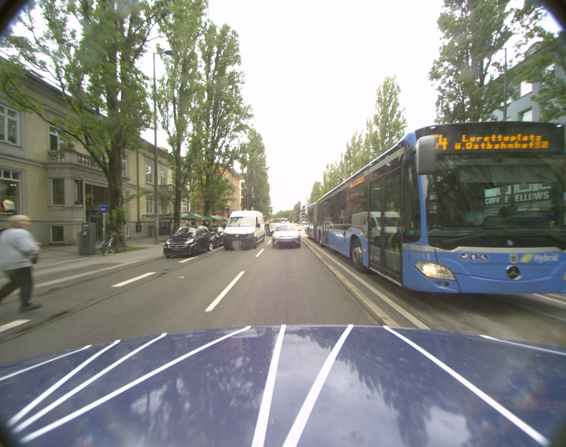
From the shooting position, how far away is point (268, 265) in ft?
26.0

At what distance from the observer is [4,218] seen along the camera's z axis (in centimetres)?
1202

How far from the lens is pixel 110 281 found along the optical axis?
616cm

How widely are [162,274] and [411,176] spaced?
7.74 meters

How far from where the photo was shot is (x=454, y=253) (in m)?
3.08

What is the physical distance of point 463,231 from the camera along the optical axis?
161 inches

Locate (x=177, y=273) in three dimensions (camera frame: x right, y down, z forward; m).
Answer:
(-3.77, 1.69, 7.03)

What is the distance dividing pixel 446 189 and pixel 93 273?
1047 cm

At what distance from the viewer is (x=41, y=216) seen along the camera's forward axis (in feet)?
43.3

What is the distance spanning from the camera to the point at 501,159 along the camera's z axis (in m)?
3.30

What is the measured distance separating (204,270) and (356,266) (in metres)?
5.37

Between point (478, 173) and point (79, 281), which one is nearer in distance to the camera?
point (478, 173)

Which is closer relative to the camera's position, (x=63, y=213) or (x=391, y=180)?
(x=391, y=180)

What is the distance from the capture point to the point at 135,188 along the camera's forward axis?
2127 cm

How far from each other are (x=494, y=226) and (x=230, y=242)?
430 inches

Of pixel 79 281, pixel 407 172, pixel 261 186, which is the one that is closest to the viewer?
pixel 407 172

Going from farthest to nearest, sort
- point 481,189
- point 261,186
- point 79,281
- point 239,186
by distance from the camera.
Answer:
point 239,186, point 261,186, point 79,281, point 481,189

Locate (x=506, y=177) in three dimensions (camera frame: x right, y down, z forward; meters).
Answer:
(3.72, -0.82, 3.33)

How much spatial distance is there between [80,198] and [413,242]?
64.2 ft

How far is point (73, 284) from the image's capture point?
5.82m

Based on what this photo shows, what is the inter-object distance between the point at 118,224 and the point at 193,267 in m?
7.21

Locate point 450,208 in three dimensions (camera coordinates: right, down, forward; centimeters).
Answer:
(378, -38, 453)

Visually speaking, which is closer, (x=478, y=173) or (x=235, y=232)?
(x=478, y=173)
